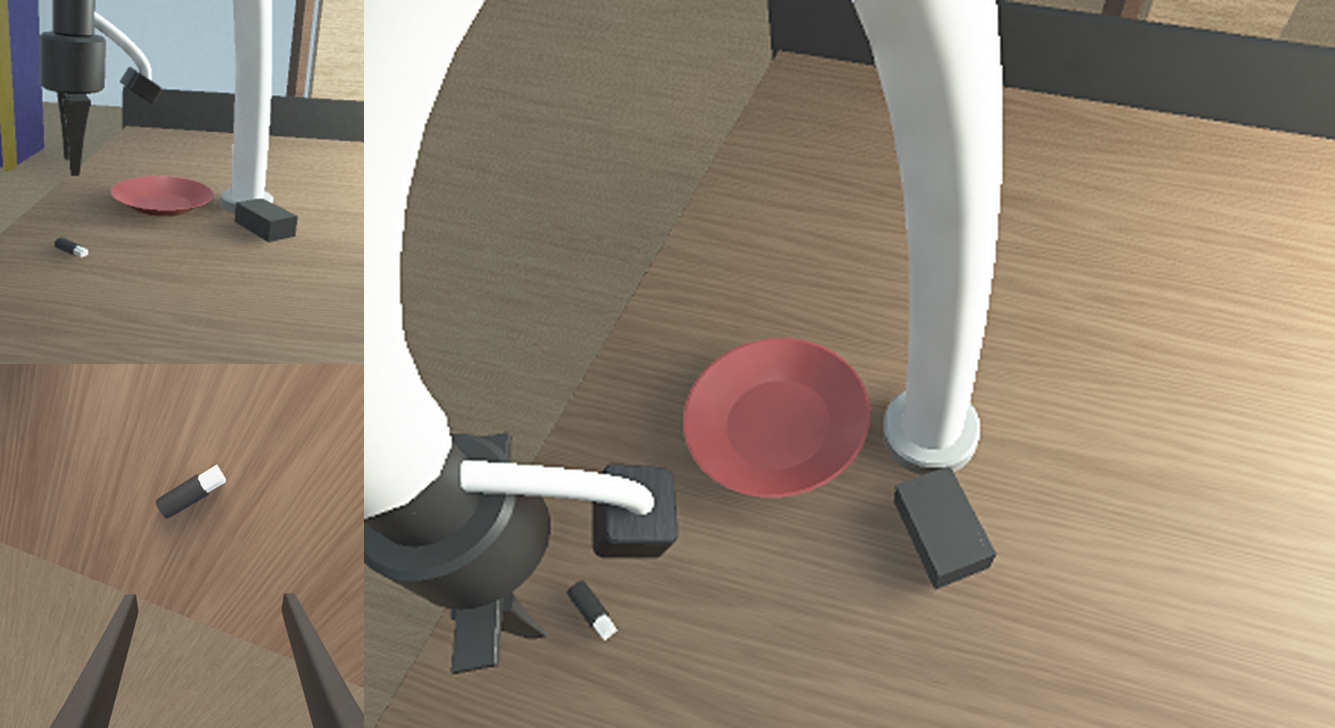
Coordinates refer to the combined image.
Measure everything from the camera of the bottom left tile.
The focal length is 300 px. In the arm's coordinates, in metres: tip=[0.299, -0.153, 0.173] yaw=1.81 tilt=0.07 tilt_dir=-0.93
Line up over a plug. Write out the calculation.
Plug: at (189, 492)
Spot straight below the gripper: (220, 489)
Gap right in the image ≈ -0.020 m
Gap up in the image ≈ 0.003 m
Image right, in the arm's axes = (cos(yaw), sin(yaw)) = (cos(1.81), sin(1.81)) = (-0.237, 0.972)
Image up, in the arm's axes = (-sin(yaw), cos(yaw)) = (-0.972, -0.237)
Move = gap right * image right + gap up * image up = -0.020 * (-0.237, 0.972) + 0.003 * (-0.972, -0.237) = (0.002, -0.020) m
Goal = tip + move = (0.299, -0.153) + (0.002, -0.020) = (0.301, -0.173) m
Distance to move = sqrt(0.002^2 + (-0.020)^2) = 0.02010 m
Lined up already (within 0.02 m)? 0.02010 >= 0.02, so no
